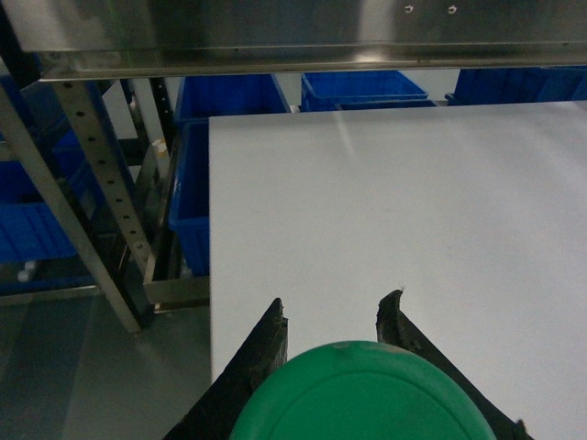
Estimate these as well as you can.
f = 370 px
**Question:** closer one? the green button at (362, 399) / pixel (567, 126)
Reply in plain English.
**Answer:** Depth-wise, of the green button at (362, 399) and pixel (567, 126), the nearer is the green button at (362, 399).

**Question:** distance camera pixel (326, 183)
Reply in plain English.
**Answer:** The range from the camera to pixel (326, 183) is 43.1 centimeters.

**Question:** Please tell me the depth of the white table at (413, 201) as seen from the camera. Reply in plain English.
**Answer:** Judging by eye, the white table at (413, 201) is 41.8 centimeters from the camera.

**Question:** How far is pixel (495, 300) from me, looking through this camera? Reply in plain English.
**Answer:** Along the camera's viewing axis, pixel (495, 300) is 33.2 centimeters out.

